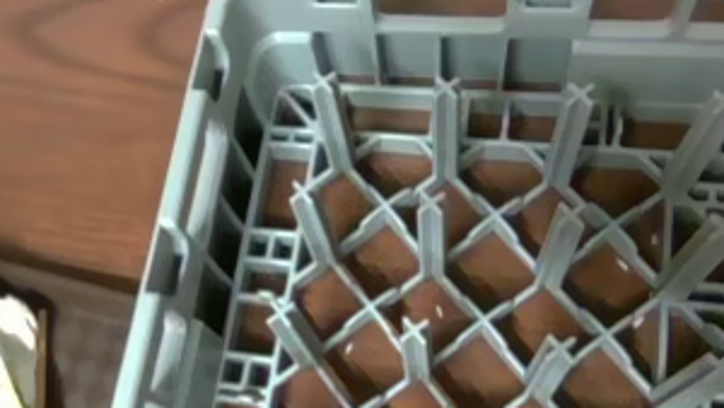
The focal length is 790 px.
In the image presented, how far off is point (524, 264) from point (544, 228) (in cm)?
2.0

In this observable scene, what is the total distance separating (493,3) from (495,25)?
0.013 metres

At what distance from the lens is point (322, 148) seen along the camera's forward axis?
41.3 centimetres

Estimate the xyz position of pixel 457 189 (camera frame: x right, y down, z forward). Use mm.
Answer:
(46, -6, 404)

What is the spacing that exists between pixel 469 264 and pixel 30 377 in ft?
0.746

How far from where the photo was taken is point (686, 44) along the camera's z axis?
1.231 ft

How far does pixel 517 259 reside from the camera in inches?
15.39

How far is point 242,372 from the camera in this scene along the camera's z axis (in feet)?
1.236

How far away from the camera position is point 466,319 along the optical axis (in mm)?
380

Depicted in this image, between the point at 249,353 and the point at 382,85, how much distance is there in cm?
15.4

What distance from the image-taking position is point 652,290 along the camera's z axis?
1.238ft

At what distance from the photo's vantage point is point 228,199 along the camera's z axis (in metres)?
0.384

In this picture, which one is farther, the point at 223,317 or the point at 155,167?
the point at 155,167

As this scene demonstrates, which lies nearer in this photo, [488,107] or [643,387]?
[643,387]

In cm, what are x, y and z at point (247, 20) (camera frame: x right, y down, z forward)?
(-5.5, -8.6, 37.9)

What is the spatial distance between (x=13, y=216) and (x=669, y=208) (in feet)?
1.135

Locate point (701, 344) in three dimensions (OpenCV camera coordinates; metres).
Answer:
(0.149, 0.063, 0.366)

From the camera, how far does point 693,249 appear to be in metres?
0.338

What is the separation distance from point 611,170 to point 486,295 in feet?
0.289

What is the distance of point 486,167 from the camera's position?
0.413m

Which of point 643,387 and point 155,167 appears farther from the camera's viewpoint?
point 155,167

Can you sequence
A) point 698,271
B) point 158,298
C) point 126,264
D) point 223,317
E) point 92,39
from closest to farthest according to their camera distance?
1. point 158,298
2. point 698,271
3. point 223,317
4. point 126,264
5. point 92,39

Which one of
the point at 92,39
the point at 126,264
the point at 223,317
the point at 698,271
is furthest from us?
the point at 92,39
